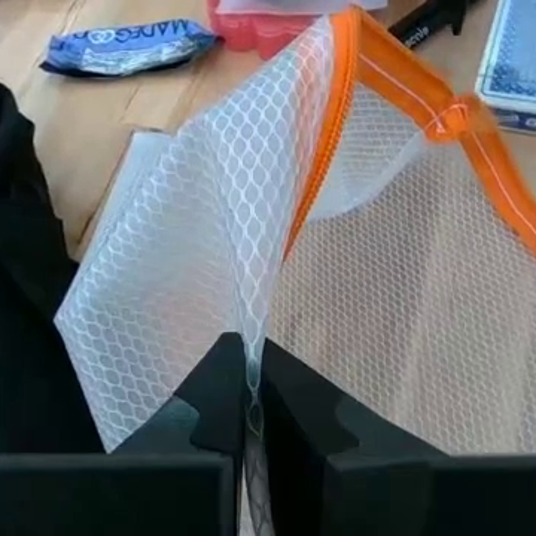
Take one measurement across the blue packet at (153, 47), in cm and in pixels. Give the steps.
True span: about 12.6 cm
Endpoints: (46, 60), (214, 40)
Span in pixels = sqrt((214 - 46)^2 + (60 - 40)^2) = 169 px
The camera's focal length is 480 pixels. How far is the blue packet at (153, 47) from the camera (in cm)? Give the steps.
Depth = focal length * true span / span in pixels = 480 * 12.6 / 169 = 35.8 cm
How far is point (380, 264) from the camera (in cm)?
24.6
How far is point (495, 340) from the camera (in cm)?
22.0
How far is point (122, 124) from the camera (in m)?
0.327
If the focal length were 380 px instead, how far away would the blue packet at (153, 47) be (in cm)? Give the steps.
Depth = focal length * true span / span in pixels = 380 * 12.6 / 169 = 28.3 cm
